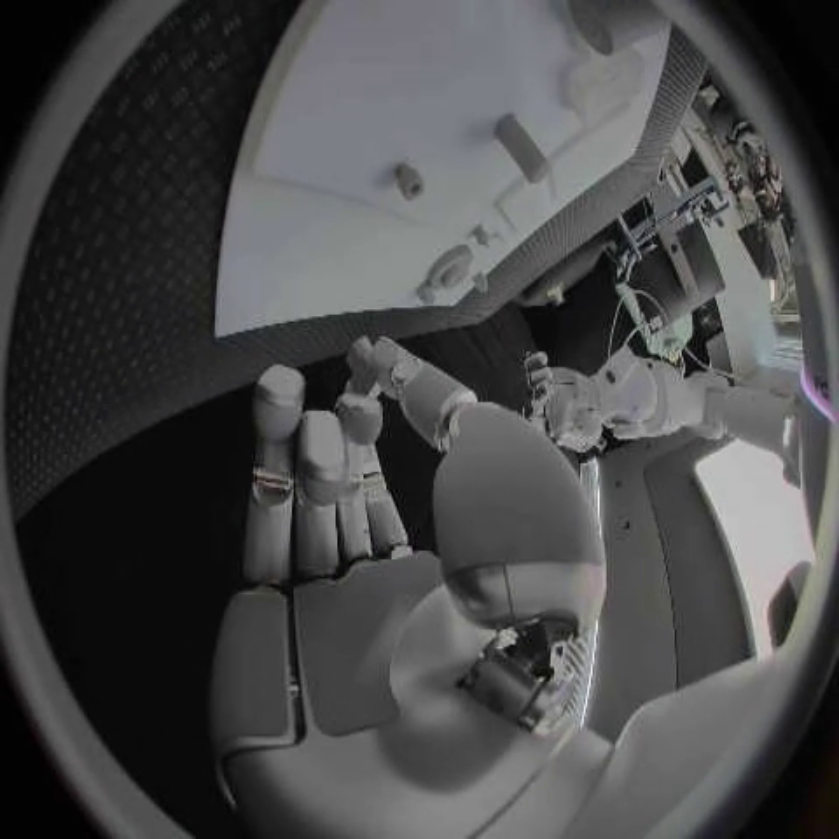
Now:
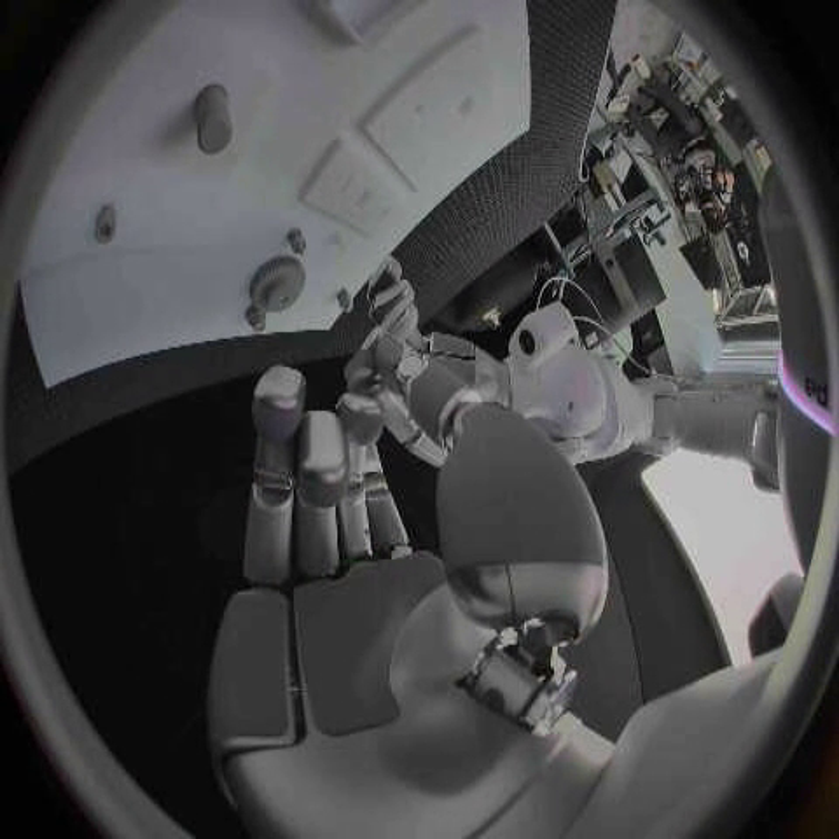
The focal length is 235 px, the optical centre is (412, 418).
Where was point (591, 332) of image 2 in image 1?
[656, 316]
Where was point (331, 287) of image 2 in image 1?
[475, 271]
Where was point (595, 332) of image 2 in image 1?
[659, 317]
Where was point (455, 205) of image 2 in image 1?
[569, 209]
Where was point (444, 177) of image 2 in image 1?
[572, 191]
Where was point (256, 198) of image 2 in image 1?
[473, 197]
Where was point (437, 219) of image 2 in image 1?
[555, 219]
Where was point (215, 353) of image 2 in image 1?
[375, 321]
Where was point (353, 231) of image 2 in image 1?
[508, 229]
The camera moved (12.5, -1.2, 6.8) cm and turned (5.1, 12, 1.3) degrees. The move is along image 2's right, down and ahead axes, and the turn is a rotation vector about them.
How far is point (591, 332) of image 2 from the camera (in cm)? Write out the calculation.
Same point in image 1: (656, 316)
Lens distortion: too large to triangulate
Depth by eye ≈ 94.8 cm
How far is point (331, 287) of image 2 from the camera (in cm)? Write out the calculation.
Same point in image 1: (475, 271)
Lens distortion: too large to triangulate
Depth by eye ≈ 27.9 cm
